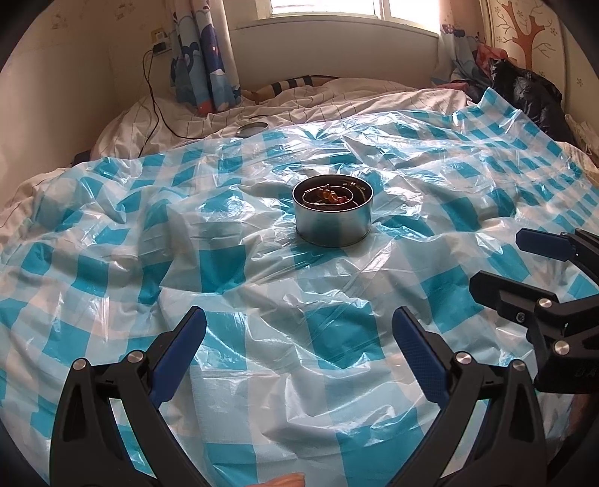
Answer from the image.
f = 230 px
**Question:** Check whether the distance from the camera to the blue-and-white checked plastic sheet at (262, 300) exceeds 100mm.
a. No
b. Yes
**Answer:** b. Yes

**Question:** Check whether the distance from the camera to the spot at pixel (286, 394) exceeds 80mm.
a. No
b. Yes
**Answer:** b. Yes

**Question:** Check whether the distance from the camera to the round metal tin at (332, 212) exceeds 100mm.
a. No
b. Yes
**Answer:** b. Yes

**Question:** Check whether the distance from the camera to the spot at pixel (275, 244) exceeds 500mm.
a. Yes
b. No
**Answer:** b. No

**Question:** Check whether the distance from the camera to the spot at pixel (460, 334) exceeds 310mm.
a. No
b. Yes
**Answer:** a. No

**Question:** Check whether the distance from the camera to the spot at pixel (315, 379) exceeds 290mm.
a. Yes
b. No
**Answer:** b. No

